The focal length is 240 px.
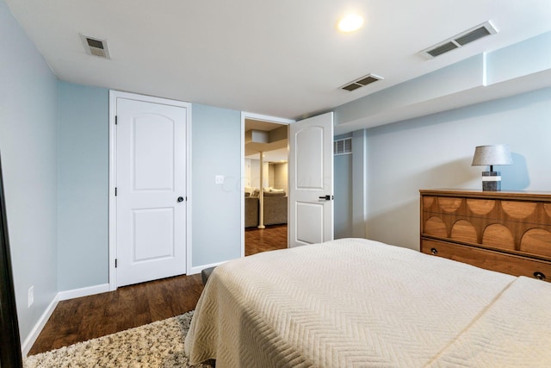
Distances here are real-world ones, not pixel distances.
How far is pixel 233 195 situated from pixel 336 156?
182 centimetres

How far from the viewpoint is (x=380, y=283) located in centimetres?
109

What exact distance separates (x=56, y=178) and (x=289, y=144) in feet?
9.07

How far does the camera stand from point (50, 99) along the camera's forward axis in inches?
83.1

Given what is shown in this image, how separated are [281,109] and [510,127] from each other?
2.37m

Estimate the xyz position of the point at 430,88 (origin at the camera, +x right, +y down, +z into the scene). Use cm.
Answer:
(140, -86, 218)

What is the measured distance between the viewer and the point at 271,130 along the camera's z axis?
17.0 ft

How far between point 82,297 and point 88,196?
998 millimetres

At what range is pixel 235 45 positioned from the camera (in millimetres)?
1759

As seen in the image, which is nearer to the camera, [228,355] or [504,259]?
[228,355]

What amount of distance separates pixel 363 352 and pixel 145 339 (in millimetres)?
1687

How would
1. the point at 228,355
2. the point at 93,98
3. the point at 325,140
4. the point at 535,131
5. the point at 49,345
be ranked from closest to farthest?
the point at 228,355 → the point at 49,345 → the point at 535,131 → the point at 93,98 → the point at 325,140

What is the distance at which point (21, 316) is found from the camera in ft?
5.00

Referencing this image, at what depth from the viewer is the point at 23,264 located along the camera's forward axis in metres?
1.56

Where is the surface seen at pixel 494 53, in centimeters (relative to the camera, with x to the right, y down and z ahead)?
(168, -100, 185)

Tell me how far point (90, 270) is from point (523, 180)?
416 cm

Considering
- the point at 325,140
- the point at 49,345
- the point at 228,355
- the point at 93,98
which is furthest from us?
the point at 325,140

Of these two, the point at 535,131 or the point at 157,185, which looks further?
the point at 157,185

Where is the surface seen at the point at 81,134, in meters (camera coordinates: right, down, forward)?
(-1.95, -0.50, 2.42)

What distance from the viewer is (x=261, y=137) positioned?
5.21m

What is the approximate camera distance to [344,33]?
5.30 feet

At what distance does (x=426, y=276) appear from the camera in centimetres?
117
